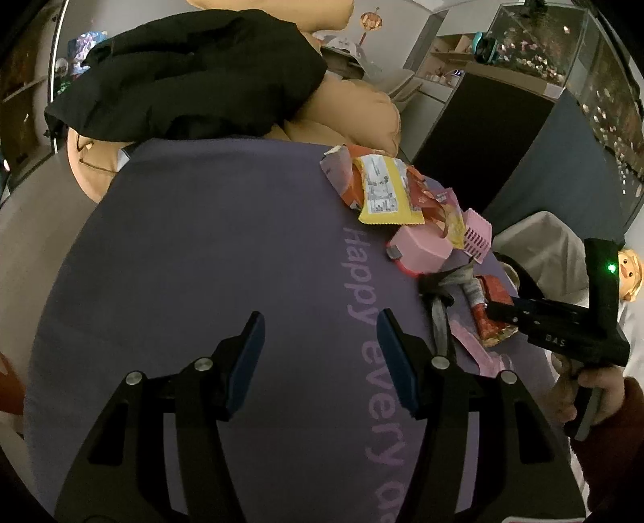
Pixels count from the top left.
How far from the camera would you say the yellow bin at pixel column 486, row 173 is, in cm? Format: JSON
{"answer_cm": null}
What distance separates the point at column 120, row 214 from the point at column 235, row 421, in cm? Format: JSON
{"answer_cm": 21}
how far between the point at column 114, row 184 and the point at column 447, row 371
Measure in cm. Format: JSON
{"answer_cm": 33}
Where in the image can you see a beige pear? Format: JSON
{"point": null}
Is a black jacket in the frame? Format: JSON
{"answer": true}
